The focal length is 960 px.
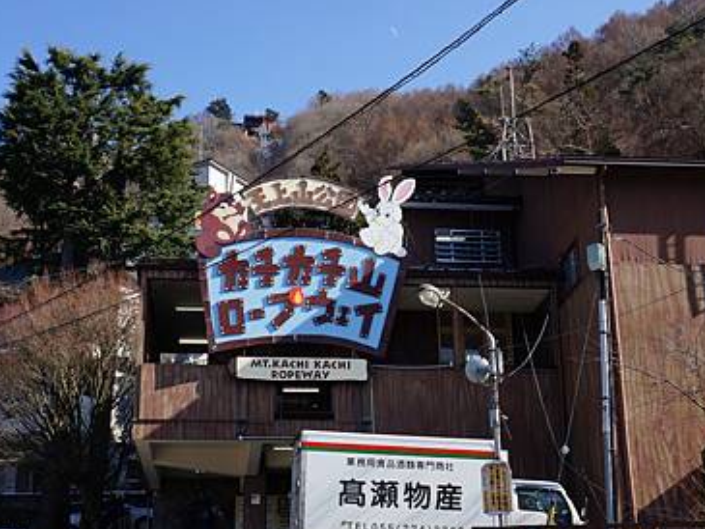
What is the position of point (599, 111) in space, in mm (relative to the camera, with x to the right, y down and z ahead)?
(13184, -8189, 52025)

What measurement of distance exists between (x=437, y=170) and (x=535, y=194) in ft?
9.55

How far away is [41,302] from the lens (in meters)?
28.7

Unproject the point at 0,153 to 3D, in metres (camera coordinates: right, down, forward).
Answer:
(-12.98, -4.10, 35.14)

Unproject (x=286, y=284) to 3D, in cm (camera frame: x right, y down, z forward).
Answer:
(-159, 49, 2322)

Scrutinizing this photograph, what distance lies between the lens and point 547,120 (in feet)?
171

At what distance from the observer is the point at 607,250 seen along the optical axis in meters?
21.4

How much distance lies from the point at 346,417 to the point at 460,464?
4.71 meters

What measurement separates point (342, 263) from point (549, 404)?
6037 mm

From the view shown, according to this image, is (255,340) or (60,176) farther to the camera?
(60,176)

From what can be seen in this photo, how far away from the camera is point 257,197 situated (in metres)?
24.5

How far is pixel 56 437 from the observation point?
2624cm

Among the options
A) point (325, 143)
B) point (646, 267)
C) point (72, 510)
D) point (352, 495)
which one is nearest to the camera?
point (352, 495)

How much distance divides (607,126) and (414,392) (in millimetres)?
31159

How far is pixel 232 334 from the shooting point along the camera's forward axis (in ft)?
74.8

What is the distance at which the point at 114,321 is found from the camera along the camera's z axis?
27.9 m

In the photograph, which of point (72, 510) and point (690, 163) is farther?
point (72, 510)

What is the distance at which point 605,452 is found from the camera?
20047mm

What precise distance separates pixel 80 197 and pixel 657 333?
2206cm

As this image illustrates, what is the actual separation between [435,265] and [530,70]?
128 feet

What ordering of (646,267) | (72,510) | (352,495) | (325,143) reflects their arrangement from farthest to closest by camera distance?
(325,143) > (72,510) > (646,267) > (352,495)

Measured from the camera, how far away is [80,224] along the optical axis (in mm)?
34003
